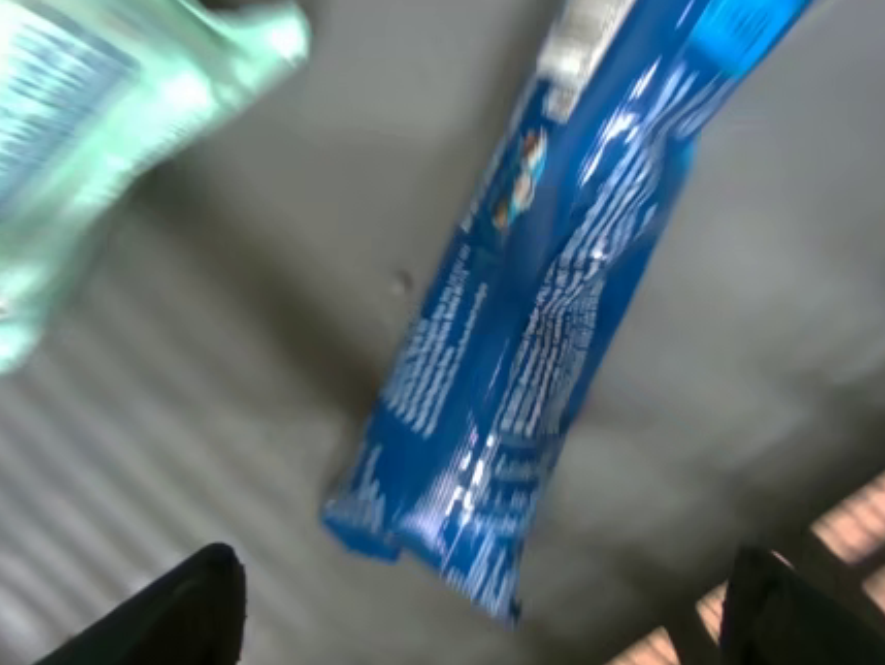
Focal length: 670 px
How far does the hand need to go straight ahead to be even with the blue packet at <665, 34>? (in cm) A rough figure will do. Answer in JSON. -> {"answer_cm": 9}
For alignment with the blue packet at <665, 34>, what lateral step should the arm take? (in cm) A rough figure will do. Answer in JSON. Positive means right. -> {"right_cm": 4}
